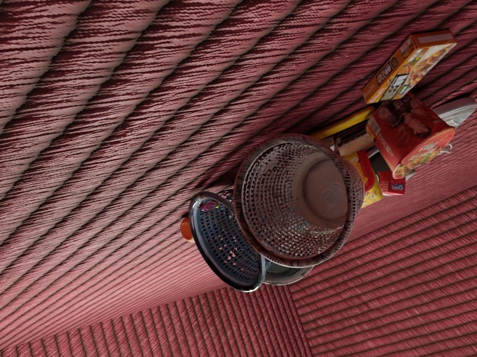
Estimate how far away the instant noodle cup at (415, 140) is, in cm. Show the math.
Endpoints: (389, 168), (454, 127)
True size ≈ 13.9 cm
Size in the image = √((454 - 389)² + (168 - 127)²) = 77 px
Focal length ≈ 470 px
Depth = focal length · true size / size in the image = 470 · 13.9 / 77 = 84.8 cm
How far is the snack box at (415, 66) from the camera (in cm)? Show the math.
Endpoints: (368, 103), (442, 29)
True size ≈ 16.0 cm
Size in the image = √((442 - 368)² + (103 - 29)²) = 105 px
Depth = focal length · true size / size in the image = 470 · 16.0 / 105 = 71.6 cm
